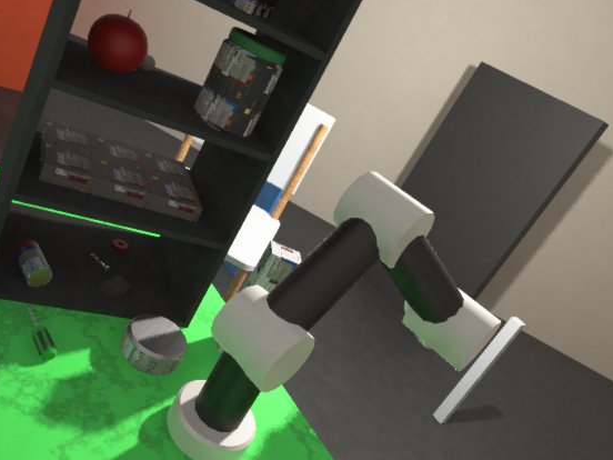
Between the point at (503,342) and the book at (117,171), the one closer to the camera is the book at (117,171).
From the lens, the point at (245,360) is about 58.4 cm away.
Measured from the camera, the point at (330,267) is 61.3 cm away.
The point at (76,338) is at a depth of 68.6 cm.
